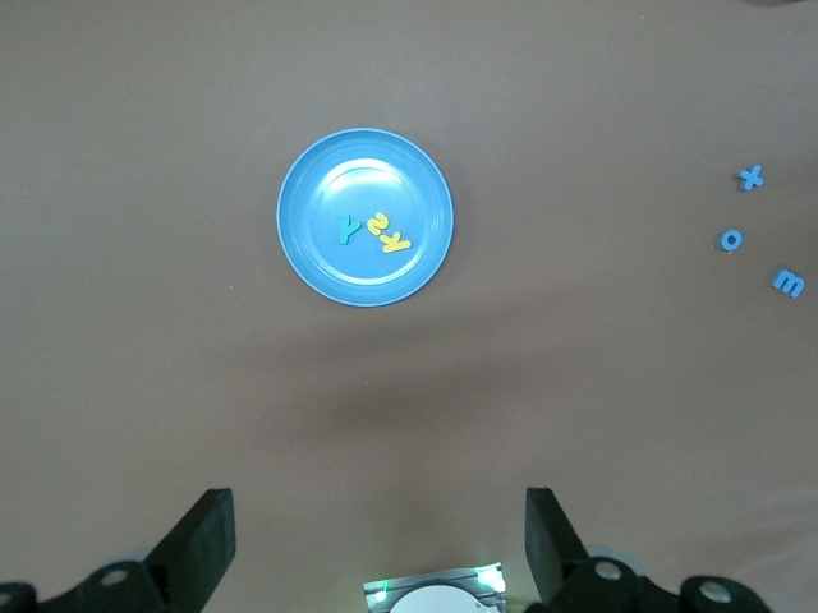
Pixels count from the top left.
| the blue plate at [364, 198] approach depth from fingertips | 0.419 metres. |
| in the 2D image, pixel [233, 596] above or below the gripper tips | Below. |
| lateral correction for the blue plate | Left. |
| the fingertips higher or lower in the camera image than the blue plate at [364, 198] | Lower. |
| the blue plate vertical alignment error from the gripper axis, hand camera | 0.156 metres up. |
